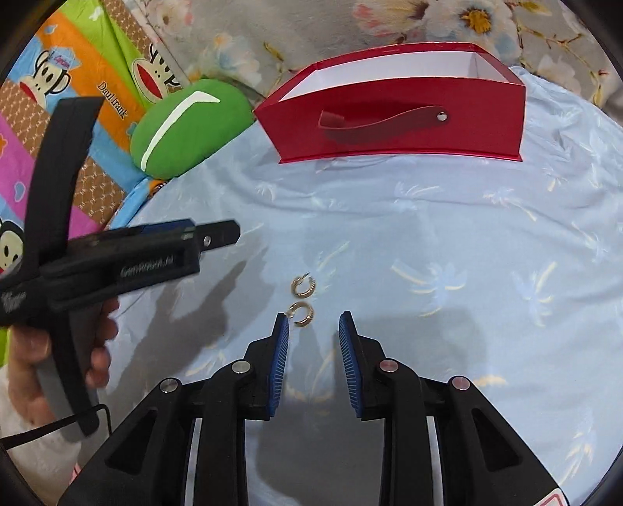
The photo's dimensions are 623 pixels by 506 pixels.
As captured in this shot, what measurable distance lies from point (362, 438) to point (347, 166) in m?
0.261

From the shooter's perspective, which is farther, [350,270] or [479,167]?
[479,167]

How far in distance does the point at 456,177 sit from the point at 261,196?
22.0 cm

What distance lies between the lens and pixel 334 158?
11.22 inches

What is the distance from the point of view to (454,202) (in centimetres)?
17.5

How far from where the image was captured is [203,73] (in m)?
0.513

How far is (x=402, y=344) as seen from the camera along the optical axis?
12.6 centimetres

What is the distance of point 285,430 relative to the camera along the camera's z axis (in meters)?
0.114

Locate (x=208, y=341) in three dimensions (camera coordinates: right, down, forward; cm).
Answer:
(-8.4, 6.4, 17.3)

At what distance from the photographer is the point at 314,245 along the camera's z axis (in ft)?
0.651

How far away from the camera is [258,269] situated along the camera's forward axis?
0.667 ft

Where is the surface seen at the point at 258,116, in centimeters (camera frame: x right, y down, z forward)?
(-7.1, -19.0, 27.0)

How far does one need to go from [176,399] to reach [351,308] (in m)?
0.117

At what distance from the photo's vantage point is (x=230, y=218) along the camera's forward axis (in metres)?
0.277

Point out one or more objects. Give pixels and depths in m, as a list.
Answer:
- blue sheet (447, 241): 0.155 m

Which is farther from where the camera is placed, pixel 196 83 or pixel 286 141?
pixel 196 83

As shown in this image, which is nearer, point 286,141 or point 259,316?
point 259,316

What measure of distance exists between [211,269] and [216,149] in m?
0.428
